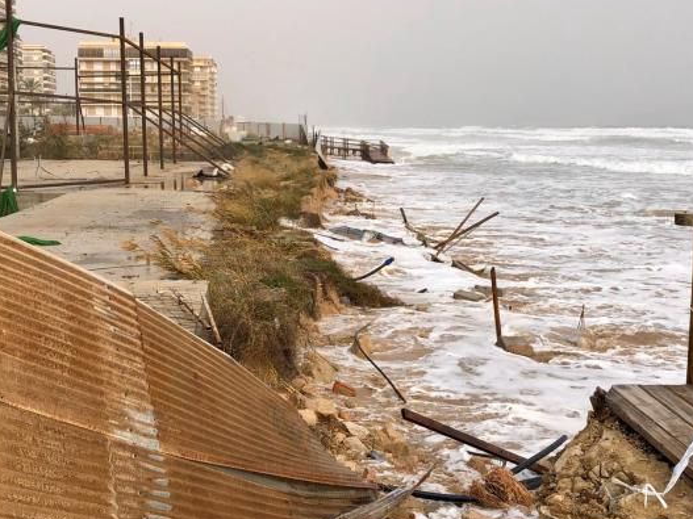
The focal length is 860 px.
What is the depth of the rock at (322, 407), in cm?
679.7
